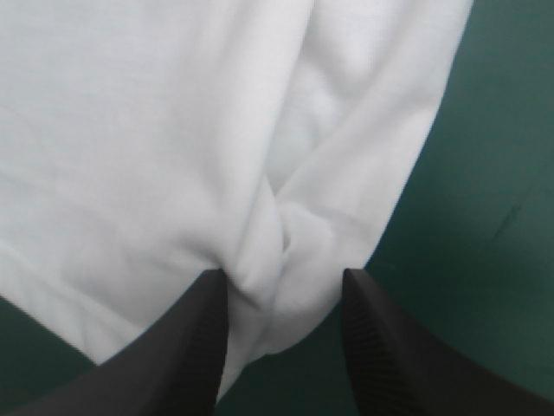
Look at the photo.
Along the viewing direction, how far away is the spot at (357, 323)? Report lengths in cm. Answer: 10.1
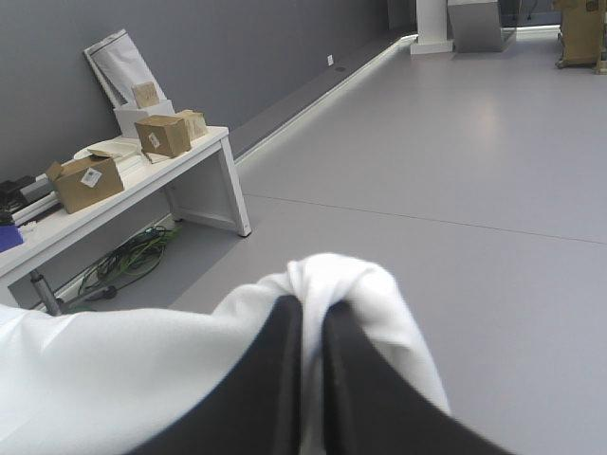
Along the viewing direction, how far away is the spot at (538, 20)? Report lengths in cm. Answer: 518.5
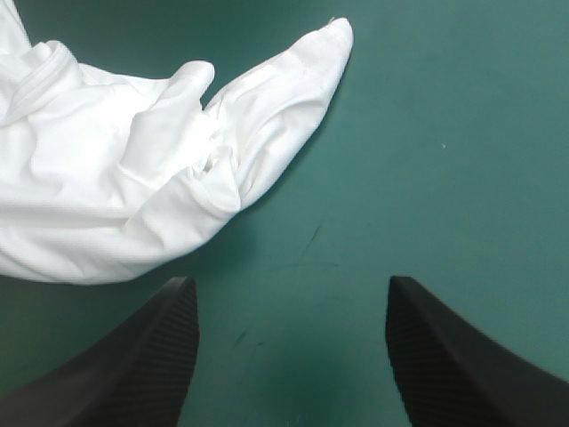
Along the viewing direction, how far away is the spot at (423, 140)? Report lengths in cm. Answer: 33.0
